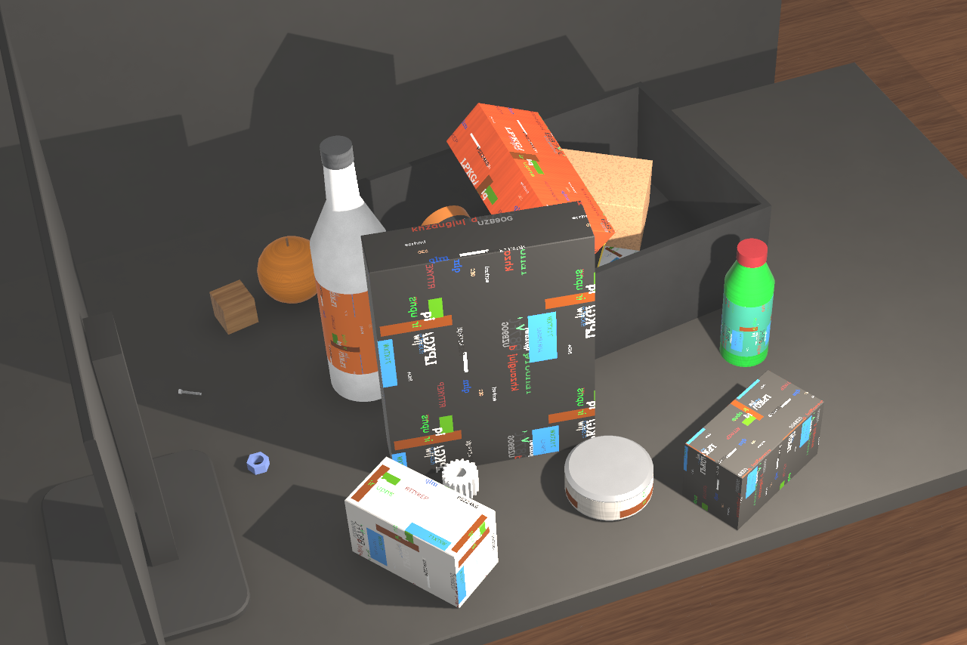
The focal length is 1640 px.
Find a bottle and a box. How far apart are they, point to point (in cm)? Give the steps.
Bottle: pixel (747, 306), depth ≈ 164.5 cm
Box: pixel (520, 165), depth ≈ 165.1 cm
Gap across the image ≈ 26.8 cm
Depth gap = 165.1 - 164.5 = 0.6 cm
Distance = √(gap across the image² + depth gap²) = √(26.8² + 0.6²) = 26.8 cm
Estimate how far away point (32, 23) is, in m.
1.899
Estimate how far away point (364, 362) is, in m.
1.654
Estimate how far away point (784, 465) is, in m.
1.559
